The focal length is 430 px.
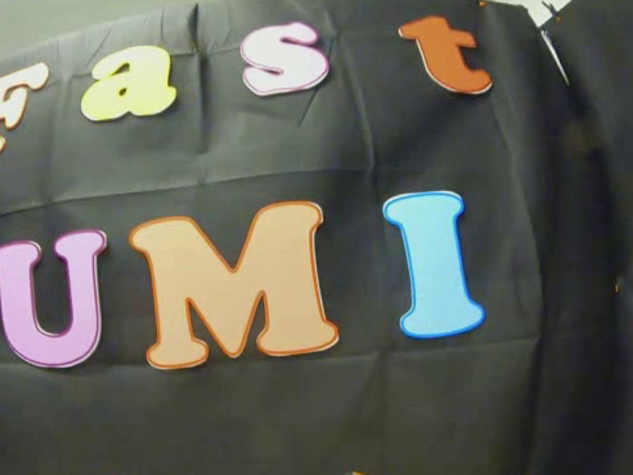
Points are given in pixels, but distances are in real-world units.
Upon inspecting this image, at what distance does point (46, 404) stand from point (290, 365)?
19.24 inches

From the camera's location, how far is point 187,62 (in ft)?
2.889

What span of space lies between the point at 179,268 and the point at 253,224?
0.517 feet

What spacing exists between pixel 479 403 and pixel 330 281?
372 mm

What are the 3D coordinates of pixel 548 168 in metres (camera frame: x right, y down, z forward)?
(0.507, -0.196, 0.837)

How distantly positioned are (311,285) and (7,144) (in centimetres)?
78.7

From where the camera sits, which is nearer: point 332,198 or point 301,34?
point 332,198

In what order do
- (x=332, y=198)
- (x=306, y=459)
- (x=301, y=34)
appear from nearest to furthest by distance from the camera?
(x=306, y=459) → (x=332, y=198) → (x=301, y=34)

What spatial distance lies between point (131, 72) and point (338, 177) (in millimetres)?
557

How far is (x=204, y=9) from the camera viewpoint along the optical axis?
0.955 m

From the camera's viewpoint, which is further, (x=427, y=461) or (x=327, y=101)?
(x=327, y=101)

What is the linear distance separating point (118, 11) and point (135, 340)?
3.360ft

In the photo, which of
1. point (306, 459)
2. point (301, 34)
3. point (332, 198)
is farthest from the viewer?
point (301, 34)

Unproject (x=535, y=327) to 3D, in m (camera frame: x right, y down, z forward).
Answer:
(0.428, 0.165, 0.739)

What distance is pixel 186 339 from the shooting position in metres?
0.701

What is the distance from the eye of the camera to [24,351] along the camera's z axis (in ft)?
2.226

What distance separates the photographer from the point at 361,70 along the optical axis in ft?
2.899

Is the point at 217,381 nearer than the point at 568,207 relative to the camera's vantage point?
Yes

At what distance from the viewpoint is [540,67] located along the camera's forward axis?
0.924 meters

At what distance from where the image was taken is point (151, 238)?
2.447ft

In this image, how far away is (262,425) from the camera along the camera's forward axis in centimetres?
66.8

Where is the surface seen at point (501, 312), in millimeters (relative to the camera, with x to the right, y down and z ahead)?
(350, 135, 744)

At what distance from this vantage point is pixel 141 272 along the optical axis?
2.399ft
